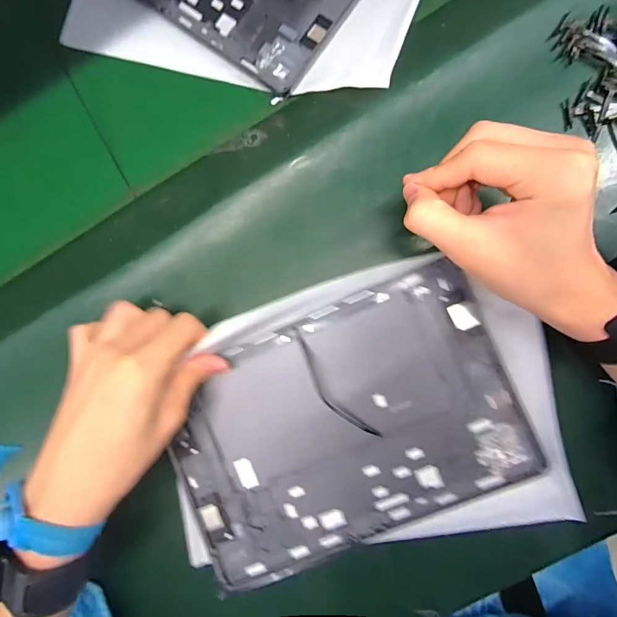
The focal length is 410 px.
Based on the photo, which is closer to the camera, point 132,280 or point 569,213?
point 569,213

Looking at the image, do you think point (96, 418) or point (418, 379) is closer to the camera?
point (96, 418)

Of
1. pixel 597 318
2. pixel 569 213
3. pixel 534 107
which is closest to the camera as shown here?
pixel 569 213

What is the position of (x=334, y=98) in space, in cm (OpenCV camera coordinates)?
(1.9, -15.9, 31.0)

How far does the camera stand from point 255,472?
31.5 centimetres

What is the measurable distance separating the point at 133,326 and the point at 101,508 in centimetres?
11.5

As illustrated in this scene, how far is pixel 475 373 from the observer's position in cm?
29.8

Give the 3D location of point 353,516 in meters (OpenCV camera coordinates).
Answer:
(0.033, 0.155, 0.304)

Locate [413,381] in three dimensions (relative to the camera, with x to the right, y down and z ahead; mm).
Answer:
(79, 55, 305)

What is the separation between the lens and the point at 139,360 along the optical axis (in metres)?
0.251

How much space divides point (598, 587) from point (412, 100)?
44.9 centimetres

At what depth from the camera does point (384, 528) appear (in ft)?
0.984

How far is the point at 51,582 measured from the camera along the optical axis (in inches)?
9.62

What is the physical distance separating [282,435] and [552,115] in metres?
0.309

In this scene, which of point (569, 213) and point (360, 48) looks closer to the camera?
point (569, 213)

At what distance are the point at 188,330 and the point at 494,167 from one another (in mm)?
211

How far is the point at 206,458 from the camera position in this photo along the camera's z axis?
318 millimetres

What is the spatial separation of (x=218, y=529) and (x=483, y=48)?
41.2cm

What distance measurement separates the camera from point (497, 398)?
0.980 feet

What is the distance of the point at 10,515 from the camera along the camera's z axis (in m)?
0.238

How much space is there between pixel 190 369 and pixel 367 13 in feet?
0.970

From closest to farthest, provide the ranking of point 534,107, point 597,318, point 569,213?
point 569,213 → point 597,318 → point 534,107

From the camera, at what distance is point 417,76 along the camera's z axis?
0.304 meters
